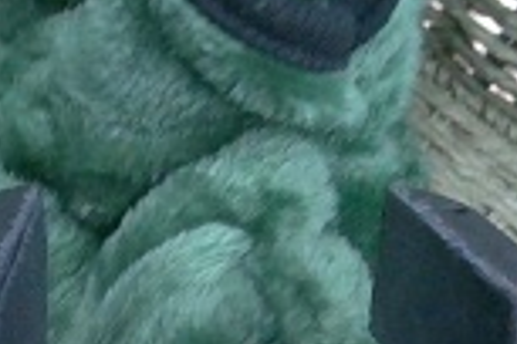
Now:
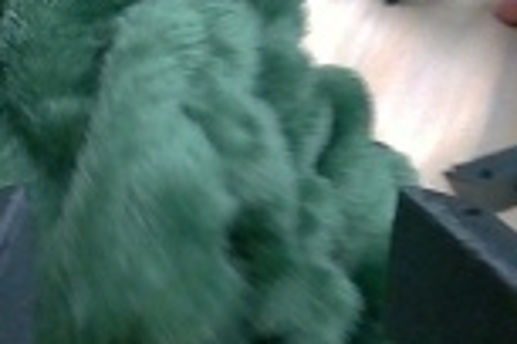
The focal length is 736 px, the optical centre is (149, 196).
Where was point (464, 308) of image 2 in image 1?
on the gripper
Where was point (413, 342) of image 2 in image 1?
on the gripper
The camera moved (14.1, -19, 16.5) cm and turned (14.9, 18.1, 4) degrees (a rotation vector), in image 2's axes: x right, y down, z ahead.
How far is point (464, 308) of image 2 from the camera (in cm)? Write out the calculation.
Match in image 1: it moves with the camera, so can't triangulate
Depth by eye ≈ 8.4 cm
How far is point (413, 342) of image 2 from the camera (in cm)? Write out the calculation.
Match in image 1: it moves with the camera, so can't triangulate
Depth by eye ≈ 9.6 cm
